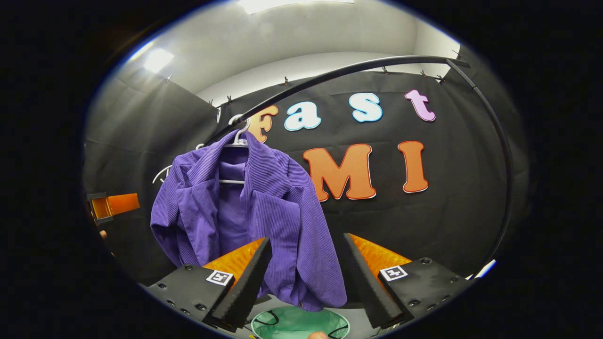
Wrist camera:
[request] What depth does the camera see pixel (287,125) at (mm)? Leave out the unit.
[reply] 922
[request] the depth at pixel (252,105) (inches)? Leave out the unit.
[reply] 41.6
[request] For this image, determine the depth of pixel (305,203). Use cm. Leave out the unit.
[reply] 33.1
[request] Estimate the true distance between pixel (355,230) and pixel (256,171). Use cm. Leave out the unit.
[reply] 63.5
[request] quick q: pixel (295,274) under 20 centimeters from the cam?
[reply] Nope.
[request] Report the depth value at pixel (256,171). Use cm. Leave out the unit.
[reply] 31.2
